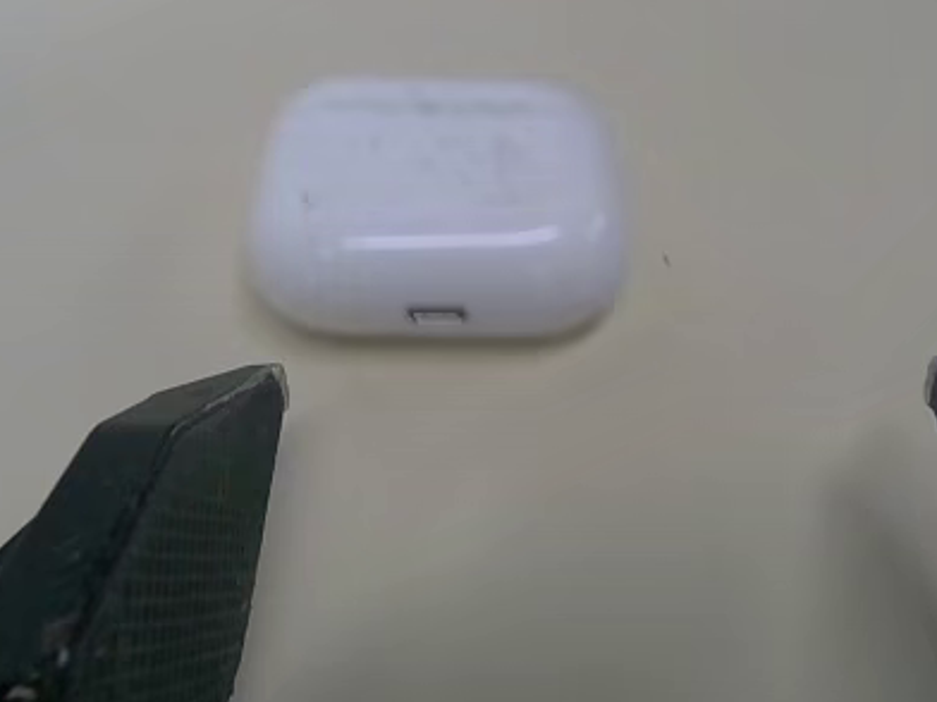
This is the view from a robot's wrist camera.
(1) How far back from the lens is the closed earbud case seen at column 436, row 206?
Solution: 12.4 cm
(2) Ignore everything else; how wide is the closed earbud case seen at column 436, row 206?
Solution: 5.1 cm
